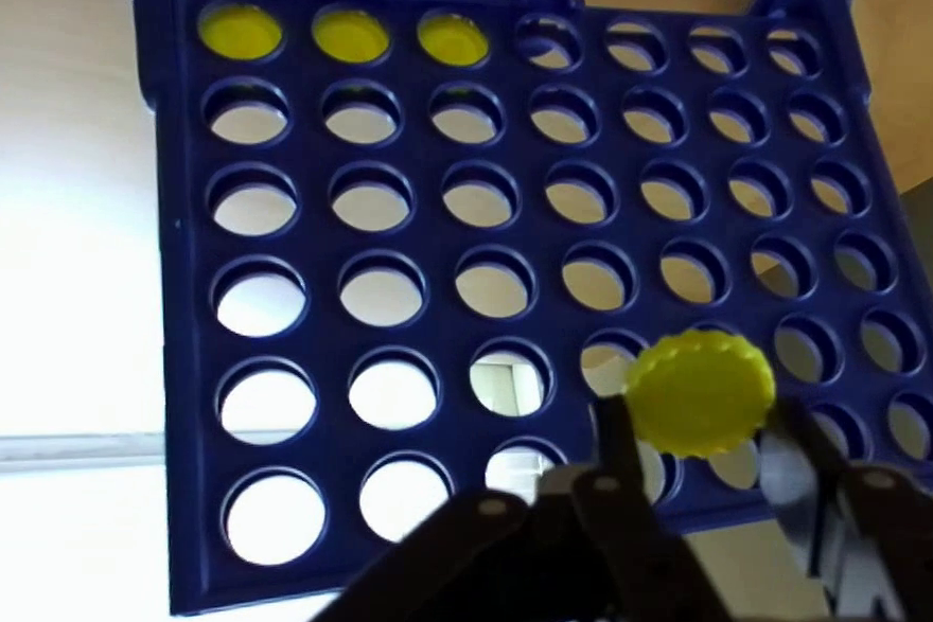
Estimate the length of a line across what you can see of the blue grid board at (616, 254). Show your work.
Real size: about 25.7 cm
Edge pixels: (163, 288), (906, 233)
Size in pixels = sqrt((906 - 163)^2 + (288 - 233)^2) = 745 px
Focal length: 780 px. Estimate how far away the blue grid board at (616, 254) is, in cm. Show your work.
Depth = focal length * real size / size in pixels = 780 * 25.7 / 745 = 26.9 cm
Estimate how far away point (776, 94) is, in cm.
30.6
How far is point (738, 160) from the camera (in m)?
0.289
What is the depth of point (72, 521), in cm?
59.6
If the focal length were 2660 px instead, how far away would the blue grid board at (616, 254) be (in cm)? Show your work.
Depth = focal length * real size / size in pixels = 2660 * 25.7 / 745 = 91.8 cm
